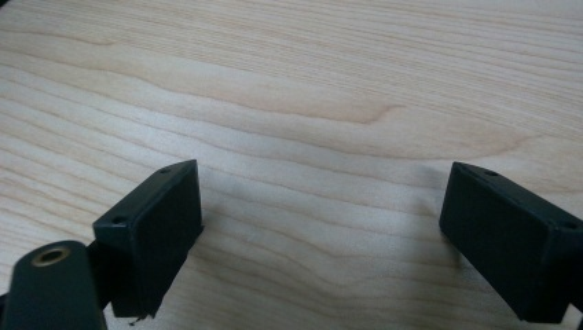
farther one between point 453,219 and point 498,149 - point 498,149
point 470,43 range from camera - 14.0 cm
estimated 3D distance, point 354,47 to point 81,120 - 12.2 cm
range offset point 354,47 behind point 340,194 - 3.4 cm
